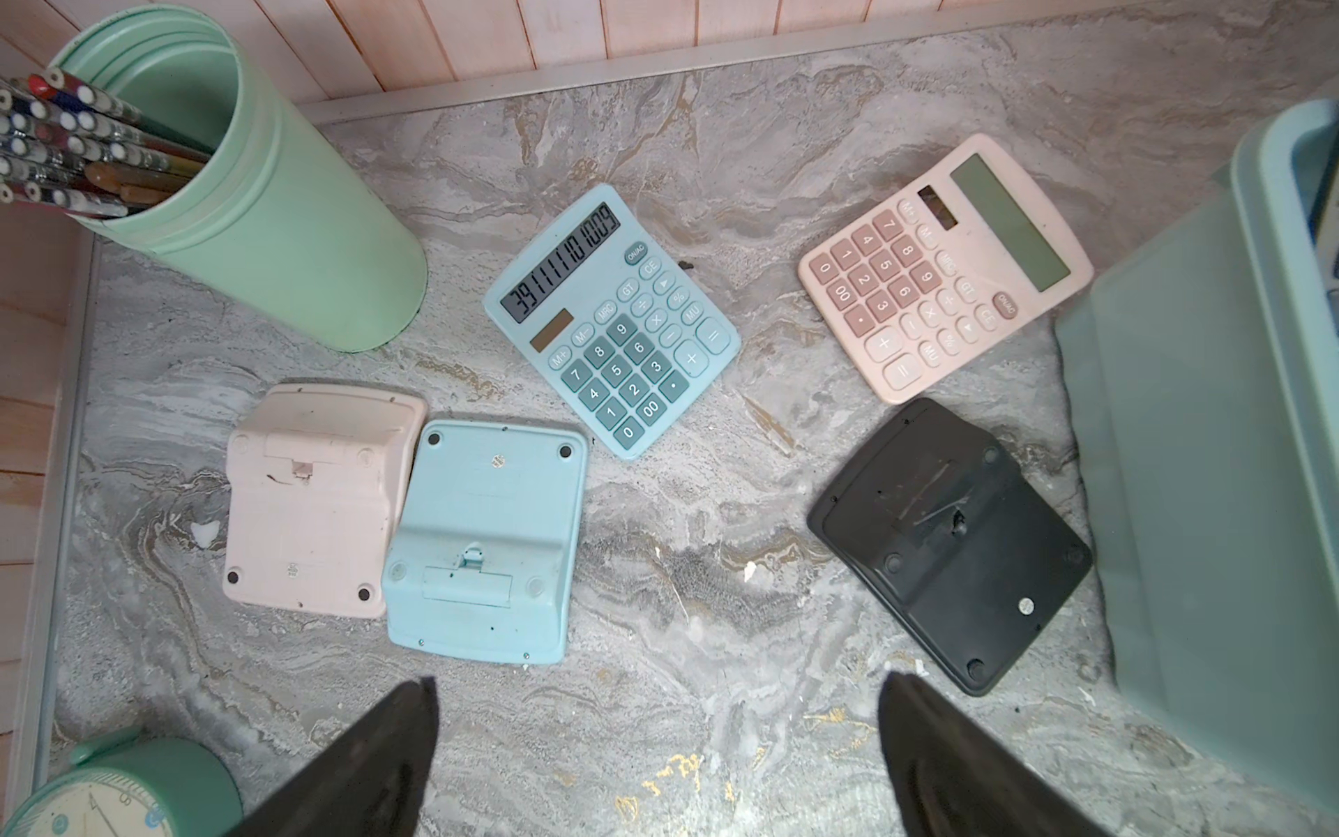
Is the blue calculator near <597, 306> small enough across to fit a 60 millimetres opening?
no

